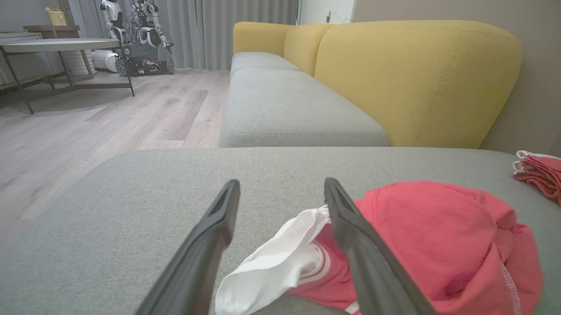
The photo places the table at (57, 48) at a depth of 1368 mm.
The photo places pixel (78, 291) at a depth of 197 mm.
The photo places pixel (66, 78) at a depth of 2196 mm.
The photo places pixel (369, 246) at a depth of 68 mm.
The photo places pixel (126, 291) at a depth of 200 mm.
